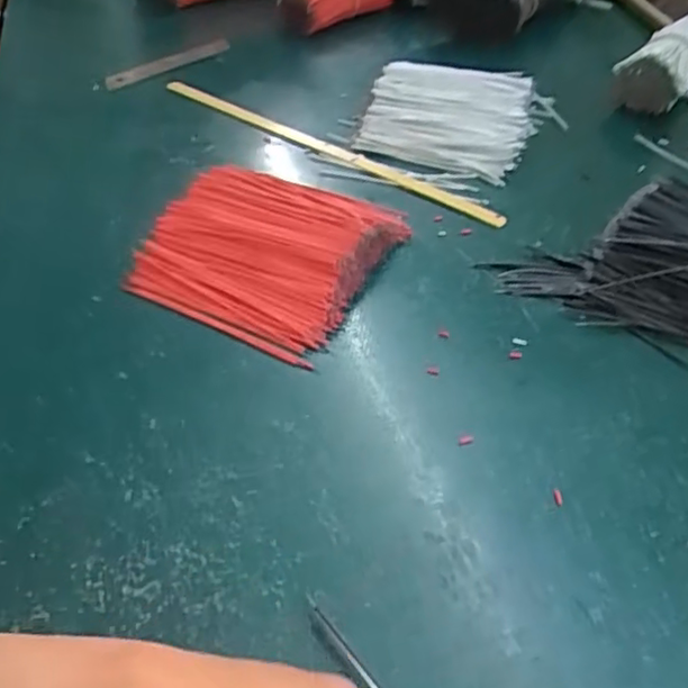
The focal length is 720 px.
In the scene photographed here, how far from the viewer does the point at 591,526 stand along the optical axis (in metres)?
0.210

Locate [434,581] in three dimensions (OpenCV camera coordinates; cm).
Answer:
(2.5, 6.5, 19.6)

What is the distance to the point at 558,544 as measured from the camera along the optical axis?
20.5 cm

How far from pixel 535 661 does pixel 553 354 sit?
118 millimetres

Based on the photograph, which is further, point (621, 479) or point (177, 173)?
point (177, 173)

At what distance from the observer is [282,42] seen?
0.496m

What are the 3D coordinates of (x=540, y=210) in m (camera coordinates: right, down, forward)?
(0.093, -0.063, 0.343)

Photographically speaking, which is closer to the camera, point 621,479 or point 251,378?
point 621,479

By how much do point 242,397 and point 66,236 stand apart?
13.3 cm

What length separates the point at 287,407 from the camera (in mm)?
244

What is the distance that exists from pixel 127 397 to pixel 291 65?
0.307m

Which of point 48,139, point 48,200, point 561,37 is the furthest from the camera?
point 561,37

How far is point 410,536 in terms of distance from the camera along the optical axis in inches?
8.14

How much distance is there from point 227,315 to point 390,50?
0.302 m

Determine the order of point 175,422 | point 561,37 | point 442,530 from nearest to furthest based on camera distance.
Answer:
point 442,530
point 175,422
point 561,37

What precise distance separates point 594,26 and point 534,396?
1.456ft

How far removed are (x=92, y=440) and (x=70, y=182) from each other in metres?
0.176

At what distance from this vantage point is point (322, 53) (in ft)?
1.585

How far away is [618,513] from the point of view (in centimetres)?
21.4

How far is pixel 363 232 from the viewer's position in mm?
295

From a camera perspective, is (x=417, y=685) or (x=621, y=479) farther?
(x=621, y=479)

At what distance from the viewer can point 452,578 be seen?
19.6cm

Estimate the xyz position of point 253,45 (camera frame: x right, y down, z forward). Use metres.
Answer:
(-0.065, -0.215, 0.519)
